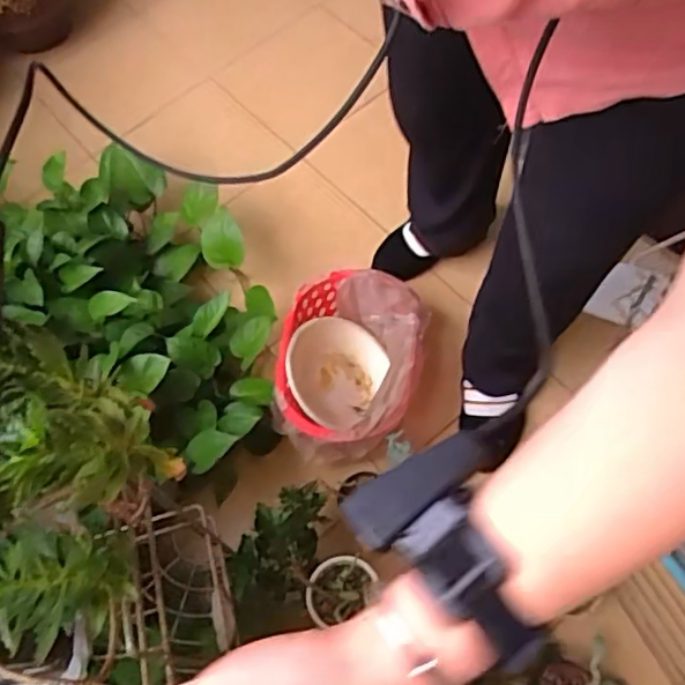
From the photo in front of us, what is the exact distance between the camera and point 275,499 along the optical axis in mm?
981

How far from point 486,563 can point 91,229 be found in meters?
1.000

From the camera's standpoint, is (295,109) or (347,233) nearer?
(347,233)

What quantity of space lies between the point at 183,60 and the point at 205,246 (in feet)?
1.951

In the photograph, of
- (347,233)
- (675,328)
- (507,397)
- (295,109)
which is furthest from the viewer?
(295,109)

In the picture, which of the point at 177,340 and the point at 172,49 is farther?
the point at 172,49

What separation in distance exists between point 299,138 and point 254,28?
32.3cm

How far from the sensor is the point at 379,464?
100.3 cm

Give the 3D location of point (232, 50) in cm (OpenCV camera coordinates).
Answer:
(-23.2, -61.8, 146.6)

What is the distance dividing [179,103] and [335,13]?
15.09 inches

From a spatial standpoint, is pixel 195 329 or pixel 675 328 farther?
pixel 195 329

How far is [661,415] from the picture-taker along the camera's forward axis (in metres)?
0.249

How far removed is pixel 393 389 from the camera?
0.919 m

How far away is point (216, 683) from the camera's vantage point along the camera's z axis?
0.275 m

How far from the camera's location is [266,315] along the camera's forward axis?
97.9 centimetres

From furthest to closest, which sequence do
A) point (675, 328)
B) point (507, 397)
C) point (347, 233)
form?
point (347, 233), point (507, 397), point (675, 328)

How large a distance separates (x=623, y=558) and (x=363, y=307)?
0.809m

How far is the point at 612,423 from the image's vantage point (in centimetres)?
25.5

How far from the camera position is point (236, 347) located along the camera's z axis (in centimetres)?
100.1

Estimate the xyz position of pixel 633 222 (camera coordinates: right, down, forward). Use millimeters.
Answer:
(255, -105, 598)

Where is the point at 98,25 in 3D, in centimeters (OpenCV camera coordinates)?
(-52.7, -68.4, 150.4)

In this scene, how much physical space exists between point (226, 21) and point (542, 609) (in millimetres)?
1519

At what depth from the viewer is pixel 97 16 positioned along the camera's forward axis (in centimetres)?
150.9
